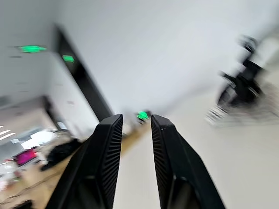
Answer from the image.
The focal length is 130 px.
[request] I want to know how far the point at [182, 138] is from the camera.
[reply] 0.066 m
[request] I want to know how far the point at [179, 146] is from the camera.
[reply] 0.061 m
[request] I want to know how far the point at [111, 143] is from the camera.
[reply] 0.064 m
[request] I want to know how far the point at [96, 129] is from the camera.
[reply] 0.070 m
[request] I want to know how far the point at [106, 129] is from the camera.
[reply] 0.069 m
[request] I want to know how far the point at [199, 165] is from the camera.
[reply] 0.057 m
